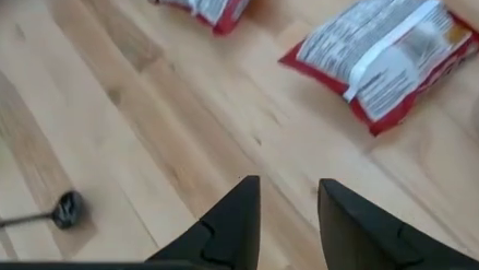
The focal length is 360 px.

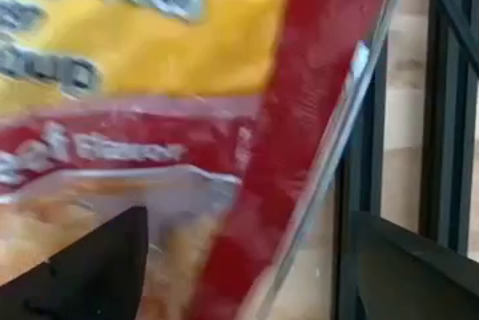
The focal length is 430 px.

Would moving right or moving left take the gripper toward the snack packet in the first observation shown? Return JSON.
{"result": "right"}
